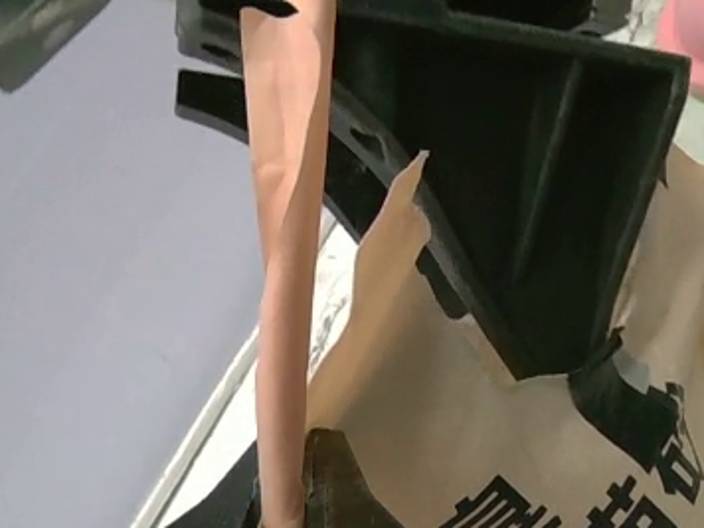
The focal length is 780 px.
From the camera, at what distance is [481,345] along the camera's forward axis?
167mm

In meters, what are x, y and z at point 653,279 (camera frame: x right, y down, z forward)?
(0.076, 0.004, 0.197)

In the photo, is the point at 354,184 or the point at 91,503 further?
the point at 91,503

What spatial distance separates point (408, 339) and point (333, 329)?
47.1cm

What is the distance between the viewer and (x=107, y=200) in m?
0.634

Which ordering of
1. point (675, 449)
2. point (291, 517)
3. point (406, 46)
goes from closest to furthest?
point (291, 517) → point (406, 46) → point (675, 449)

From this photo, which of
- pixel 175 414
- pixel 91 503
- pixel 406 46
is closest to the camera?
pixel 406 46

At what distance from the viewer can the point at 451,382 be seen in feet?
0.521

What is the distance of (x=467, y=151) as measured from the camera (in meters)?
0.162

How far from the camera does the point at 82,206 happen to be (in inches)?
24.47

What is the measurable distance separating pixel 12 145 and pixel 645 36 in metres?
0.469

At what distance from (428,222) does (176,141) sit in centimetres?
54.9

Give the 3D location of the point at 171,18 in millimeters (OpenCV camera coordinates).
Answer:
(-150, -201, 662)

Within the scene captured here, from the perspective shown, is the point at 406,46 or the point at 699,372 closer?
the point at 406,46

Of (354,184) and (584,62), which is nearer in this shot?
(584,62)

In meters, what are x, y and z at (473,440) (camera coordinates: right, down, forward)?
(0.025, 0.037, 0.158)

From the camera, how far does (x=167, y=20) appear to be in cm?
65.9

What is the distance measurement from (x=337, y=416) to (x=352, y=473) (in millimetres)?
26

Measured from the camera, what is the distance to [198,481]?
622 mm

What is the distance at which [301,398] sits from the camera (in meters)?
0.099

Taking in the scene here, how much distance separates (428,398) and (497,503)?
27 mm

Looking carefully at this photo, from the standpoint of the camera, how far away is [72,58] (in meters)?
0.613

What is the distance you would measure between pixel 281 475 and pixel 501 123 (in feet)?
0.309
